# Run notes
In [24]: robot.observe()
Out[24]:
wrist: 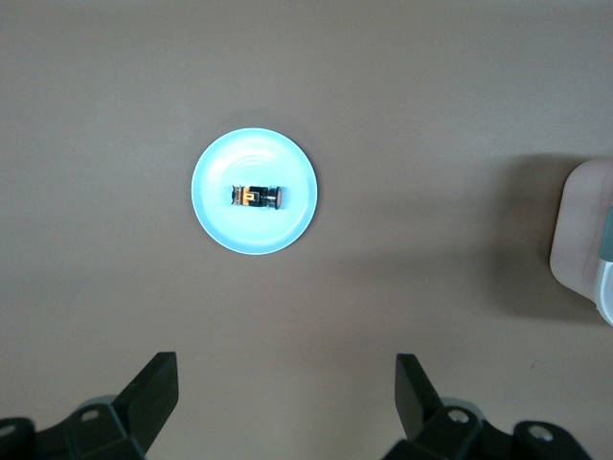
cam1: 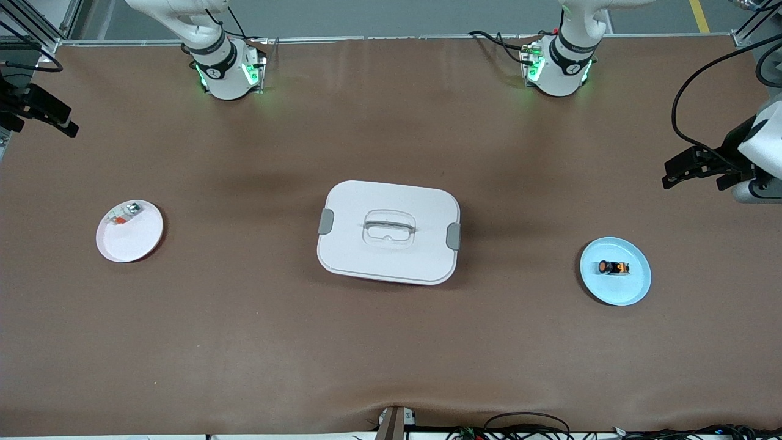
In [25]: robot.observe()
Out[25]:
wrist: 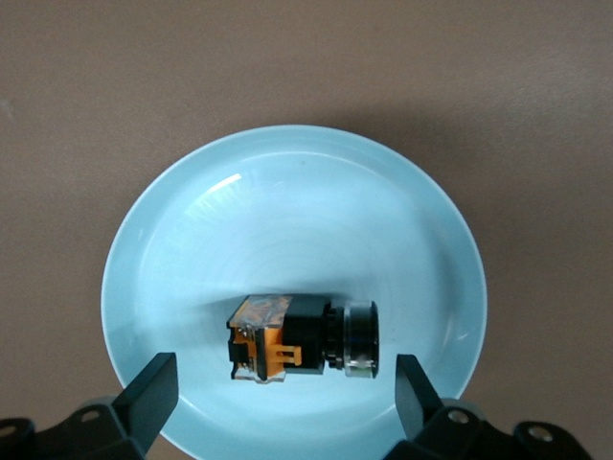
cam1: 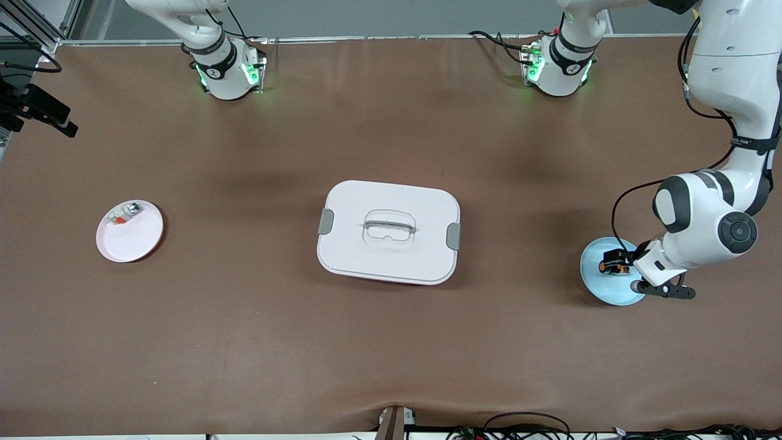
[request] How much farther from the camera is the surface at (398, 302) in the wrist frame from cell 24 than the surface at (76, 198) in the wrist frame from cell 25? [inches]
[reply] 16.0 in
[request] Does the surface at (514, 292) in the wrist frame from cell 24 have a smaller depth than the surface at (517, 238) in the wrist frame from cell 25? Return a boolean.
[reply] false
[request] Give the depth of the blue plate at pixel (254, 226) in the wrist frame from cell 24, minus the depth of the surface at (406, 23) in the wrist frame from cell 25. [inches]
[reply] 15.6 in
